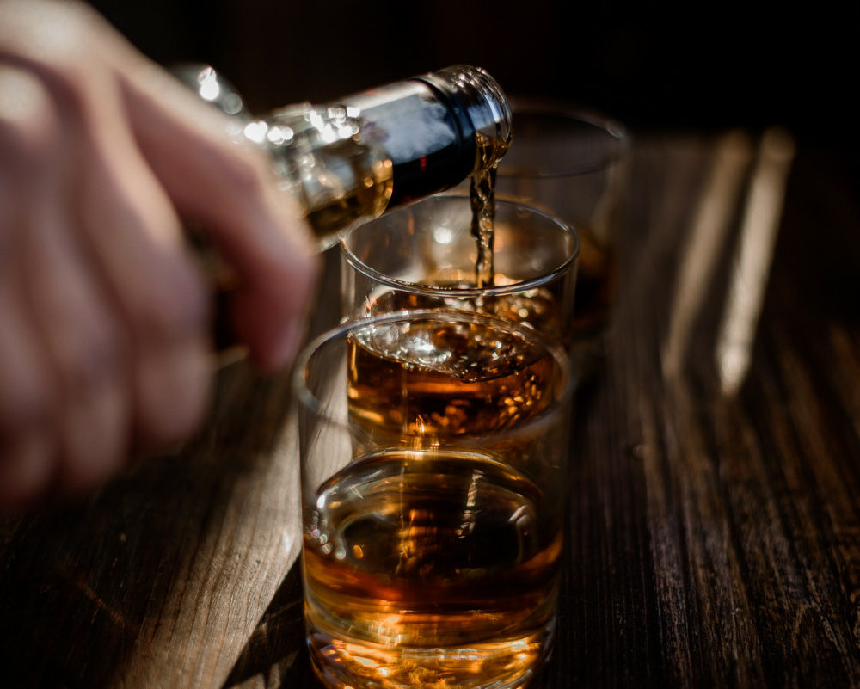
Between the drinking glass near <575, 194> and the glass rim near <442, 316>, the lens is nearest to the glass rim.
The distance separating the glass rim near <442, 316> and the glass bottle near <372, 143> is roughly 0.052 m.
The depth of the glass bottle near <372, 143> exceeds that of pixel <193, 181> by 0.066 m.
